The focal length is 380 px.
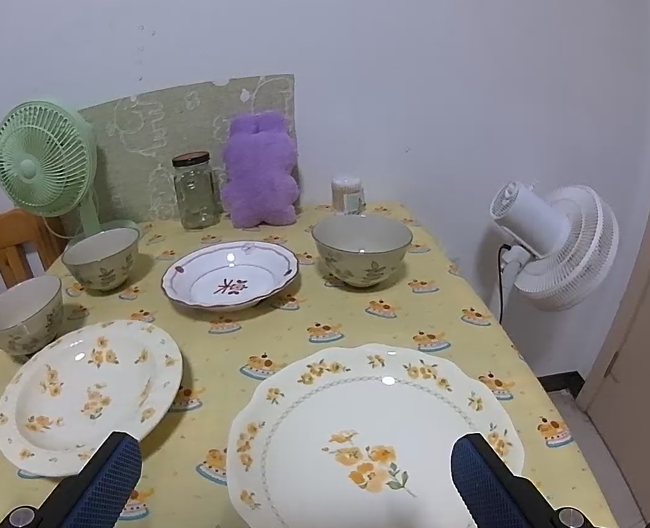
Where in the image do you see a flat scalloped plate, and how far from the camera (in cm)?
(375,464), 24.9 cm

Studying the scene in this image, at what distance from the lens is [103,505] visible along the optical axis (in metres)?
0.067

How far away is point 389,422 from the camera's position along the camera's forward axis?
28.4 centimetres

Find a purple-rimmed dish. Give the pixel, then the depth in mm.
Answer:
[231, 275], 509 mm

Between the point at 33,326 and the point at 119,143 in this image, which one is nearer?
the point at 33,326

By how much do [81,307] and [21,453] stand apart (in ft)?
0.944

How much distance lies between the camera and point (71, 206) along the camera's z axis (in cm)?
53.8

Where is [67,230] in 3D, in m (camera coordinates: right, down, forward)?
(-0.595, -0.104, 0.736)

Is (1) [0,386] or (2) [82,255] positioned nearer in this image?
(1) [0,386]

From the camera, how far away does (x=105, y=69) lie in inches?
23.62

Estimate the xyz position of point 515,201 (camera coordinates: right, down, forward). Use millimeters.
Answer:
(357, -129, 643)

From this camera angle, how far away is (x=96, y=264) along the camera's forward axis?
1.431 ft

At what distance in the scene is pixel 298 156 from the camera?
747mm

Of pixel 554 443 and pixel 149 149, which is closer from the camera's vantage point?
pixel 554 443

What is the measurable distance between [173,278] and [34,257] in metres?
0.588

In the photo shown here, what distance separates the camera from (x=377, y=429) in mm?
279

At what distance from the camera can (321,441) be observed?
0.268 m

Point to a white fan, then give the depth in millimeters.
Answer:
(552, 237), 655 millimeters

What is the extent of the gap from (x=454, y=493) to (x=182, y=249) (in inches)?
21.43

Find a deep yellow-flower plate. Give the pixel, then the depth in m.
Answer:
(88, 397), 0.302 m

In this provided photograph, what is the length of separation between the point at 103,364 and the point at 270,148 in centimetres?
46.0
